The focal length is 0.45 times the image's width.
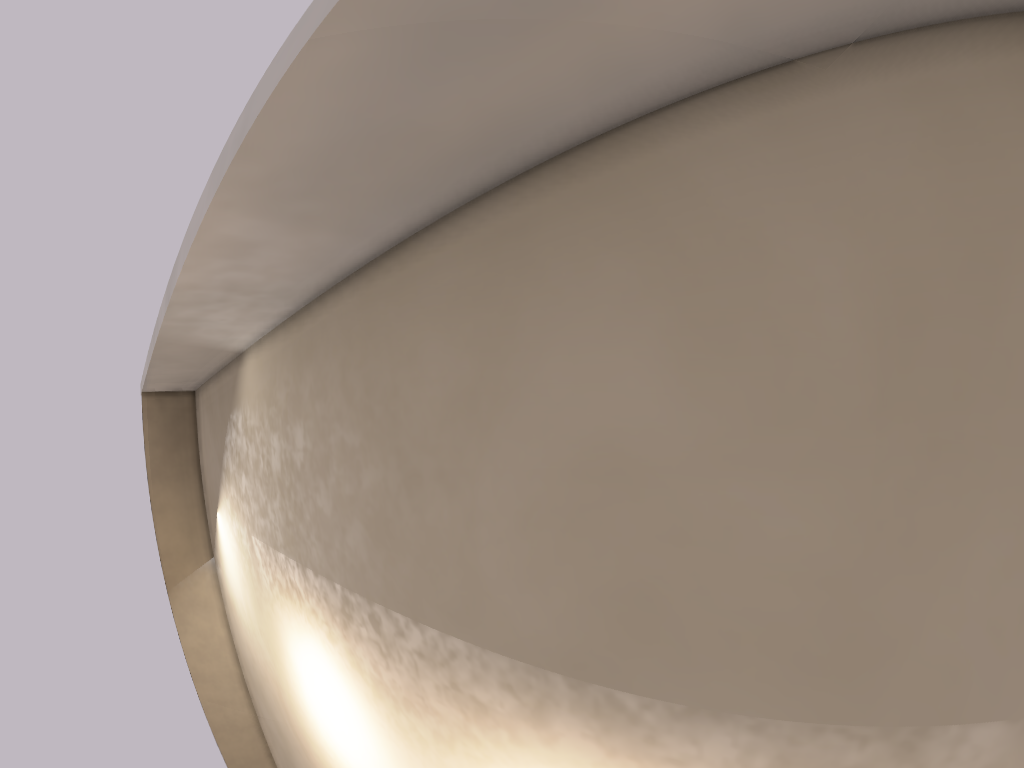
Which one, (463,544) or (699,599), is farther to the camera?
(463,544)

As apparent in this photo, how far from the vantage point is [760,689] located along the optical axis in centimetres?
26.9

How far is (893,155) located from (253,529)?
4.633 ft

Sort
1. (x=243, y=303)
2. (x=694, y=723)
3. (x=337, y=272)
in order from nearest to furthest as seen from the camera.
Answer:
(x=694, y=723)
(x=337, y=272)
(x=243, y=303)

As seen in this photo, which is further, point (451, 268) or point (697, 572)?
point (451, 268)

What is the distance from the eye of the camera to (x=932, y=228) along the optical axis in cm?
19.6

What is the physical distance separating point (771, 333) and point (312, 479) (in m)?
0.75

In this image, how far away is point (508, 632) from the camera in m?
0.45

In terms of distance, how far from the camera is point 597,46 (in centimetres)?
25.0

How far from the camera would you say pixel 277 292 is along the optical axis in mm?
680

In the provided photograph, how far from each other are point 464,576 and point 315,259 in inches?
17.62

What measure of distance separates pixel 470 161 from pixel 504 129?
57 millimetres

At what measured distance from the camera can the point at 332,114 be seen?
11.46 inches

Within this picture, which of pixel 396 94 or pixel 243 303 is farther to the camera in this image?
pixel 243 303

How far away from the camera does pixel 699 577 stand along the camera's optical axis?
1.026ft

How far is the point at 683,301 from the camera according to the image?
323 millimetres

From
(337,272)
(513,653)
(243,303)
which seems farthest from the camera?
(243,303)

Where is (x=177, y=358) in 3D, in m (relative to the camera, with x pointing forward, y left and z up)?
(1.028, 0.902, 0.069)

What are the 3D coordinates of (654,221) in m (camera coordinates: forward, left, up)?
(0.336, -0.111, 0.127)

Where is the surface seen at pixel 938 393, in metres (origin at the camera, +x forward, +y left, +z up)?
(0.201, -0.262, -0.006)

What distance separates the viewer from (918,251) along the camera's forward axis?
0.20m

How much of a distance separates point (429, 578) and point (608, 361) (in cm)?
35.9

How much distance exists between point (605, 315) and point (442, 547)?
32.8 cm
